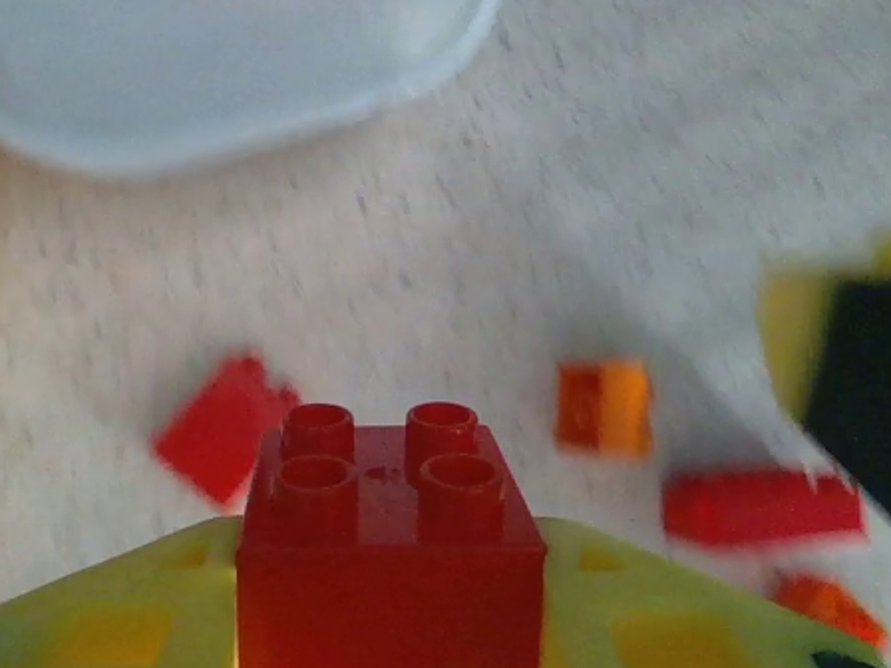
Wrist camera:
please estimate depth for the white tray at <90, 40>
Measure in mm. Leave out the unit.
252

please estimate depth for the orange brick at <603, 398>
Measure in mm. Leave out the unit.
256

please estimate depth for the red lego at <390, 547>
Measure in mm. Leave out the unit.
71

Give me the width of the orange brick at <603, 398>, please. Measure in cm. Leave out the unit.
3.2

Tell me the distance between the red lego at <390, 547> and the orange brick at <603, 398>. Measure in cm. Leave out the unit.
20.0

